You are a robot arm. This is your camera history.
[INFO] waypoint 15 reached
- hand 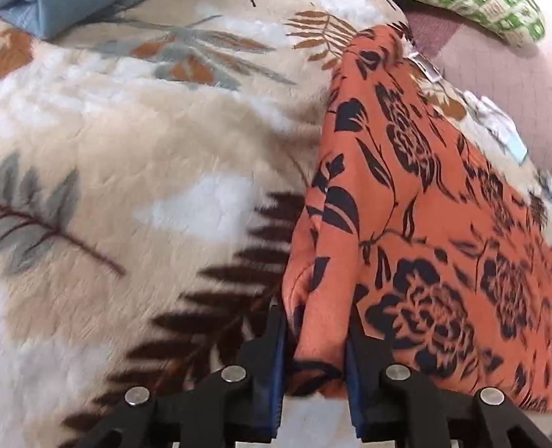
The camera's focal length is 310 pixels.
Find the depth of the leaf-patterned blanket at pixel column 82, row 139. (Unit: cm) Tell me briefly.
Estimated at 13.4 centimeters.

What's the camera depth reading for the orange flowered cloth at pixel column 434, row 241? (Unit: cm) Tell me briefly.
Roughly 17.1 centimeters from the viewpoint.

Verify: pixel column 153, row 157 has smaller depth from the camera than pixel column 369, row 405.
No.

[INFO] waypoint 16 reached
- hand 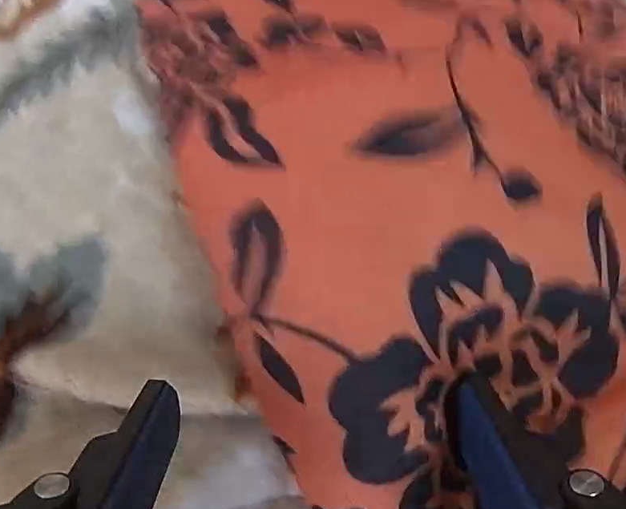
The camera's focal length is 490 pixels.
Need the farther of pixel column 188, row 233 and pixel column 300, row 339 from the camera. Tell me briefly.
Pixel column 188, row 233, I'd say.

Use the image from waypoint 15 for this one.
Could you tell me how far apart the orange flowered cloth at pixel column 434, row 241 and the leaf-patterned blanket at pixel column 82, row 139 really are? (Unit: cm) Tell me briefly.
I get 20.5 centimeters.

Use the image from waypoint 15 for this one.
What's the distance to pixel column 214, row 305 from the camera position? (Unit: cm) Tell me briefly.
Approximately 13.4 centimeters.

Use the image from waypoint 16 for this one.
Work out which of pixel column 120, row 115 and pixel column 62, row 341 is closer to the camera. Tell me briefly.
Looks like pixel column 62, row 341.

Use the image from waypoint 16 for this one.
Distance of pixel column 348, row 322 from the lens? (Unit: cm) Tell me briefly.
Estimated at 11.0 centimeters.

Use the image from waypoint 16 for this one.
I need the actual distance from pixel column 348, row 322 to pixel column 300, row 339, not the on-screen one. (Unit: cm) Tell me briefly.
1.2 centimeters

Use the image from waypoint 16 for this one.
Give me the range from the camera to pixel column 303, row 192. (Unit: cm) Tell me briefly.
Close to 12.6 centimeters.

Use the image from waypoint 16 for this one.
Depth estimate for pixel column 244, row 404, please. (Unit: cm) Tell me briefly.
Around 14.1 centimeters.

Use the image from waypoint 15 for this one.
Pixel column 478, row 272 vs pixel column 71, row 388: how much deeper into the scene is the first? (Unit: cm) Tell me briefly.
Looks like 9.4 centimeters.

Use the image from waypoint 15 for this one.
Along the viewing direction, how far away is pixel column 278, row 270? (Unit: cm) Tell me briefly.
Depth: 15.7 centimeters.

